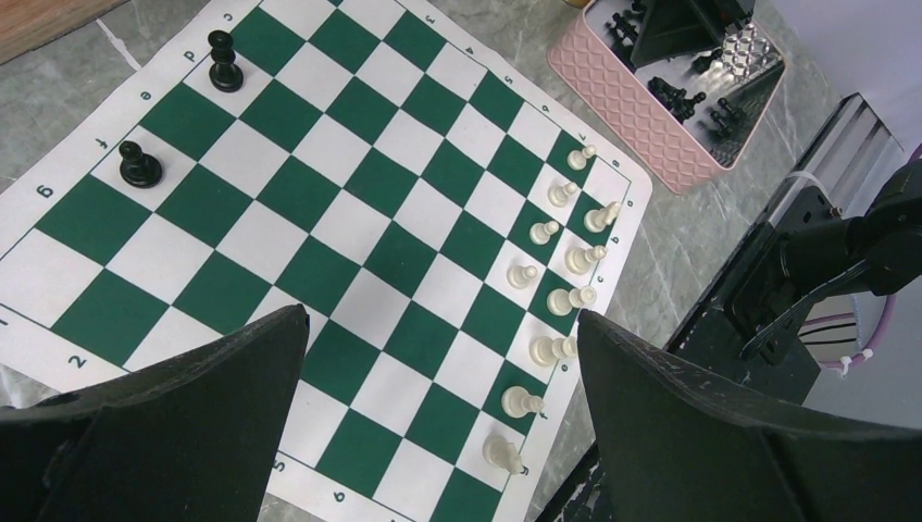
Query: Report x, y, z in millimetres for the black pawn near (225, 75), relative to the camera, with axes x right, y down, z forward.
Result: -139, -111, 276
